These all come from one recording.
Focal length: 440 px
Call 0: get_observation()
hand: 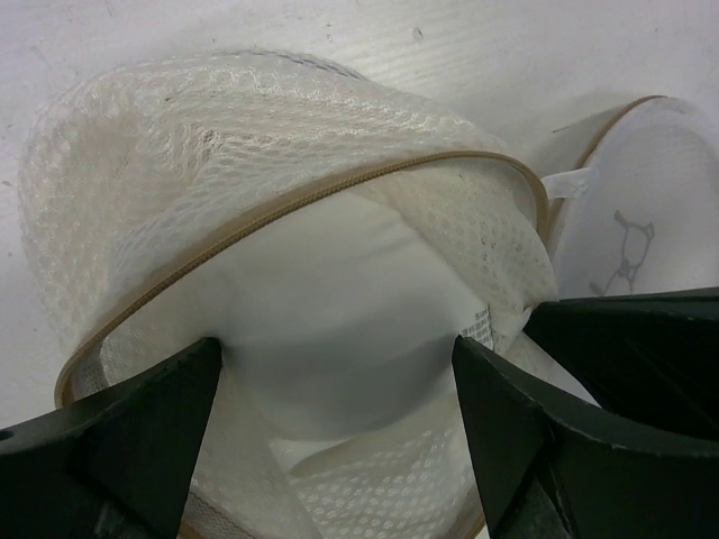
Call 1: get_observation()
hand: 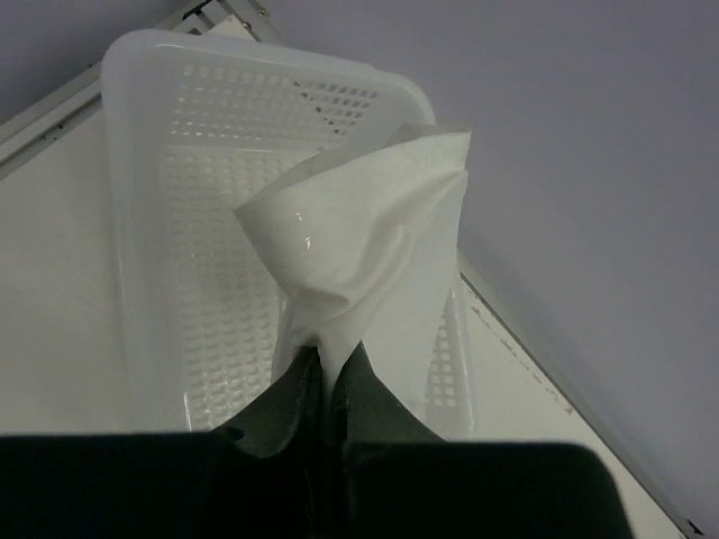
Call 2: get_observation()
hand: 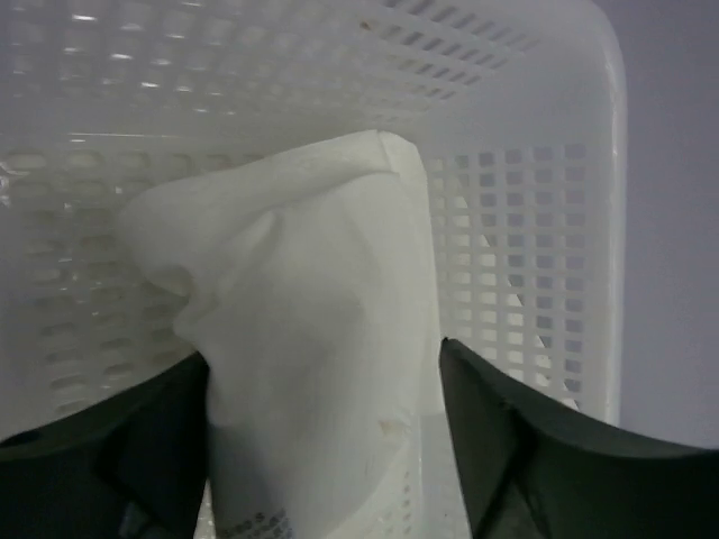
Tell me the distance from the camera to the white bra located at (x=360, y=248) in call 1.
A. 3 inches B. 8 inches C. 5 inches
C
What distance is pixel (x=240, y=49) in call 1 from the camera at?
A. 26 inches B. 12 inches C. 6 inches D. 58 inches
B
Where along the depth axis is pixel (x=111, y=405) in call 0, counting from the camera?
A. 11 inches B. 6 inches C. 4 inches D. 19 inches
C
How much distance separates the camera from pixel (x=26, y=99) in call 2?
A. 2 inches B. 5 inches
B
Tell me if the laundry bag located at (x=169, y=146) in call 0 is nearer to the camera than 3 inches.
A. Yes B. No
B
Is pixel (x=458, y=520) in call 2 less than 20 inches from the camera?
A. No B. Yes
B
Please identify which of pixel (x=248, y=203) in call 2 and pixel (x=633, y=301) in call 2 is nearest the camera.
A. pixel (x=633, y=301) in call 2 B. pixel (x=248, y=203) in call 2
B
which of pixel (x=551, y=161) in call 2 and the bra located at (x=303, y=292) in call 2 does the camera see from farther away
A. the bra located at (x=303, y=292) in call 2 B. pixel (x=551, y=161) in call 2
B
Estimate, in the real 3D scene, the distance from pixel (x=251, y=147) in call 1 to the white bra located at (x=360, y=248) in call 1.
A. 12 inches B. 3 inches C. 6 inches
A
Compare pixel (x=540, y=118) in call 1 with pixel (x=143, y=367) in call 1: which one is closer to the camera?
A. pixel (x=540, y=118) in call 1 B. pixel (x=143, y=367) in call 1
B
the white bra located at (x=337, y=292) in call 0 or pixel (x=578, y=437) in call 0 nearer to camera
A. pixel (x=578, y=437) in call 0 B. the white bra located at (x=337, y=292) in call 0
A
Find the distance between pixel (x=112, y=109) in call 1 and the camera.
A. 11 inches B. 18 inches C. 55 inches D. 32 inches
A
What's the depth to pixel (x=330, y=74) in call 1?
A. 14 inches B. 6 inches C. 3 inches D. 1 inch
A
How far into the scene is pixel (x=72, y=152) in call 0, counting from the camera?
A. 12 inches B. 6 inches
B
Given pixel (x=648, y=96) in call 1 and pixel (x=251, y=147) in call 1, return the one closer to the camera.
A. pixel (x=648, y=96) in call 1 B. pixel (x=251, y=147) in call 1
A
